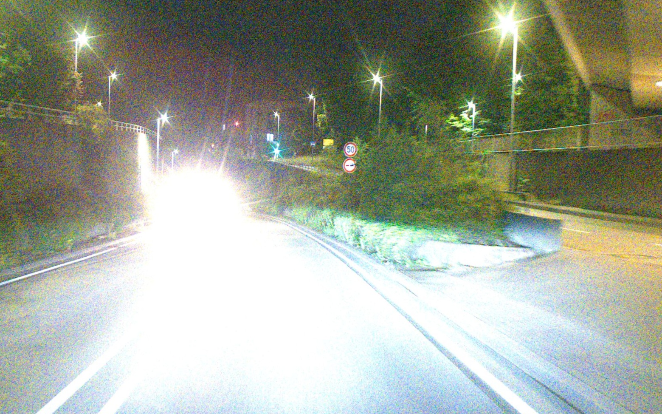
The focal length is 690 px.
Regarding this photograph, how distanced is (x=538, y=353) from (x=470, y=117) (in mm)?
49233

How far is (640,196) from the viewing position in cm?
2381

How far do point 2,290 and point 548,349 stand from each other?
875 cm

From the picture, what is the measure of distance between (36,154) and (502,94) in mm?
44434

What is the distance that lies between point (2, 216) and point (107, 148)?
40.3 ft

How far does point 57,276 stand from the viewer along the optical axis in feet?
42.9

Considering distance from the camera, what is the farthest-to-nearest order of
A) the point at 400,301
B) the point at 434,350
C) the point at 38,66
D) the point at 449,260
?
1. the point at 38,66
2. the point at 449,260
3. the point at 400,301
4. the point at 434,350

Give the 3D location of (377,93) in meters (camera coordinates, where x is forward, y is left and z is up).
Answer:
(73.87, -4.99, 11.60)

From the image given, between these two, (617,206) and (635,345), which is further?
(617,206)

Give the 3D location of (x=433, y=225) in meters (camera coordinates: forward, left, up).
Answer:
(14.91, -2.21, -0.38)

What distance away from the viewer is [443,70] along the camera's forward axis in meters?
55.0

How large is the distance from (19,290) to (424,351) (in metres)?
7.40

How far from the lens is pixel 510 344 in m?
6.86

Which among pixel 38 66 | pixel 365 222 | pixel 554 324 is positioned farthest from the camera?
pixel 38 66

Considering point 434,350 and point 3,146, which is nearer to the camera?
point 434,350

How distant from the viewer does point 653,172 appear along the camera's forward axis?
76.0 feet

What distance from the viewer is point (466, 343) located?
7453mm

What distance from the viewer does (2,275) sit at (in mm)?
12771

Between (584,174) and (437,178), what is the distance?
480 inches

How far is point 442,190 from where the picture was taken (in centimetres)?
1710

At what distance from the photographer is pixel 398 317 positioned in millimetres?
8954

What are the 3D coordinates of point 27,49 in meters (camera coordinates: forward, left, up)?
(44.88, 20.21, 9.99)
